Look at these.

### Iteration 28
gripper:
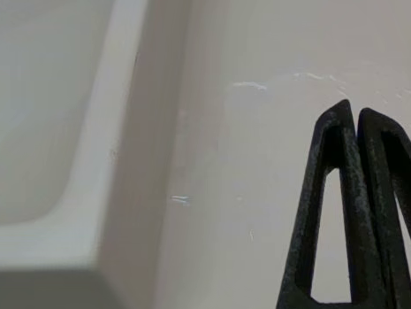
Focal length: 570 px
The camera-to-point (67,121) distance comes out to 31 centimetres.
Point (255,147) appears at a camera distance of 26 centimetres.

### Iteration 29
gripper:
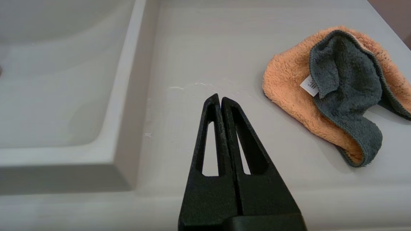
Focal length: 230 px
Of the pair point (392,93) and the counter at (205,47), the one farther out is the counter at (205,47).
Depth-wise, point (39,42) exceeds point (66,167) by 22 centimetres.

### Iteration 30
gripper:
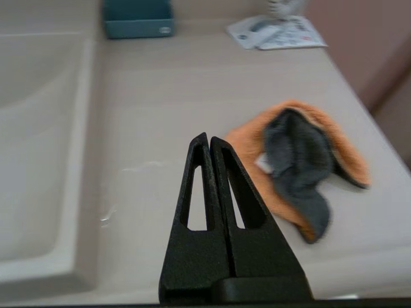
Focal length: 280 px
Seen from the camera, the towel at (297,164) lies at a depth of 31 centimetres.
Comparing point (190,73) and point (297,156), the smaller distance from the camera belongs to point (297,156).
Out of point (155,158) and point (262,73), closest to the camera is point (155,158).
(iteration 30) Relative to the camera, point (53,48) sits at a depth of 35 centimetres.
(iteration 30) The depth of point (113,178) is 30 centimetres.
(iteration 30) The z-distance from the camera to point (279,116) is 30 centimetres.
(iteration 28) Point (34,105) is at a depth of 33 centimetres.
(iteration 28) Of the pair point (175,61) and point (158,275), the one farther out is point (175,61).
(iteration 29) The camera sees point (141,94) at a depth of 25 centimetres.
